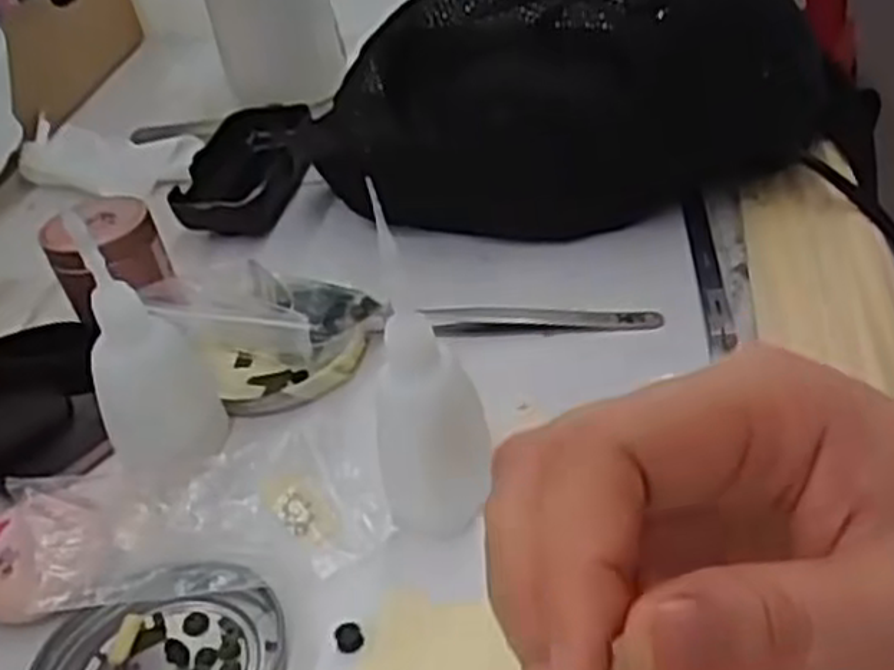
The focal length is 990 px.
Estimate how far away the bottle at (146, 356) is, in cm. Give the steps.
Opposite edges: (73, 211), (170, 468)
Real size ≈ 9.8 cm
Size in the image = √((170 − 73)² + (468 − 211)²) = 275 px
Depth = focal length × real size ÷ size in the image = 990 × 9.8 ÷ 275 = 35.3 cm
